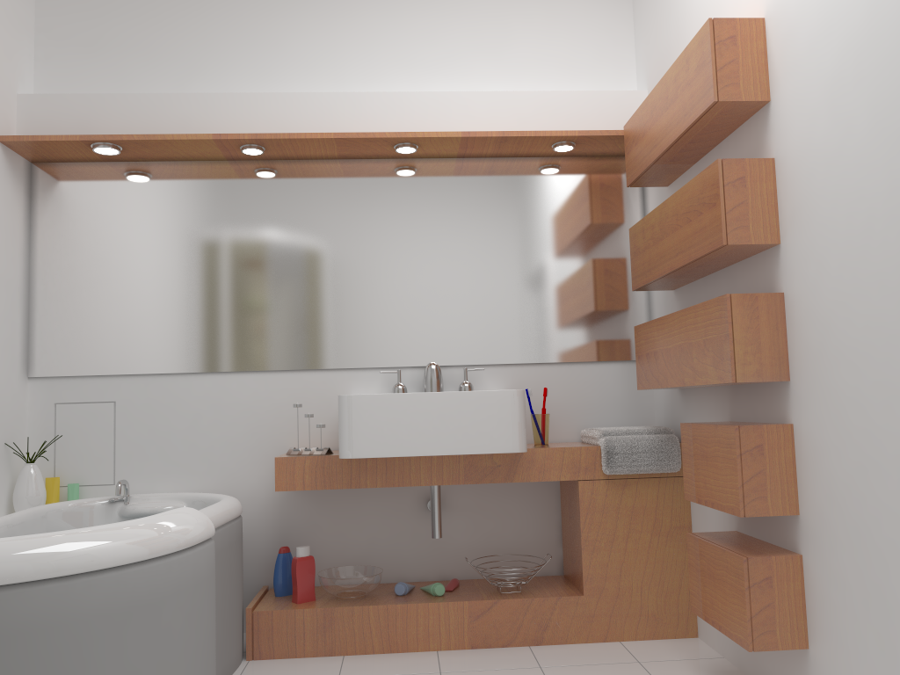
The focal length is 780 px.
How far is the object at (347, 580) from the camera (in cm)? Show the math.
Endpoints: (319, 578), (381, 578)
Real size ~ 23.4 cm
Apparent size = 381 - 319 = 62 px
Distance from the camera = focal length * real size / apparent size = 780 * 23.4 / 62 = 294.4 cm
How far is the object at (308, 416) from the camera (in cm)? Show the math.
Endpoints: (298, 403), (298, 455)
Real size ~ 19.7 cm
Apparent size = 455 - 403 = 52 px
Distance from the camera = focal length * real size / apparent size = 780 * 19.7 / 52 = 295.5 cm
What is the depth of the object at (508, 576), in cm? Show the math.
Endpoints: (465, 560), (549, 560)
Real size ~ 32.1 cm
Apparent size = 549 - 465 = 84 px
Distance from the camera = focal length * real size / apparent size = 780 * 32.1 / 84 = 298.1 cm
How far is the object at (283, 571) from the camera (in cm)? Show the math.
Endpoints: (283, 546), (282, 596)
Real size ~ 19.4 cm
Apparent size = sqrt((283 - 282)**2 + (596 - 546)**2) = 50 px
Distance from the camera = focal length * real size / apparent size = 780 * 19.4 / 50 = 302.6 cm
